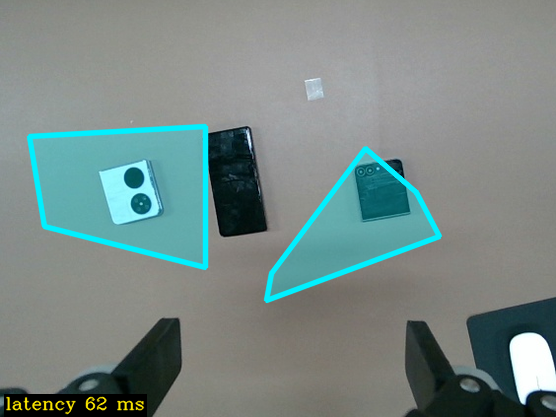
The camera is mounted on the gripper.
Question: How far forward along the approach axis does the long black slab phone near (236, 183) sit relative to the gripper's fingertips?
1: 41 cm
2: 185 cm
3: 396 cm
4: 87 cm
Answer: 1

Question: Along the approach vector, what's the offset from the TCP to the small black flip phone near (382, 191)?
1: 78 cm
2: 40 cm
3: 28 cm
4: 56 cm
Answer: 2

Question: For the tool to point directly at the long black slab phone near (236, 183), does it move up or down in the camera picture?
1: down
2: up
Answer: 2

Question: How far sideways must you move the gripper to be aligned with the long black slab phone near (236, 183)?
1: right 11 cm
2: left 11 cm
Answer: 2

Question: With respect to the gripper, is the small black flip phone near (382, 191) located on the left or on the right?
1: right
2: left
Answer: 1

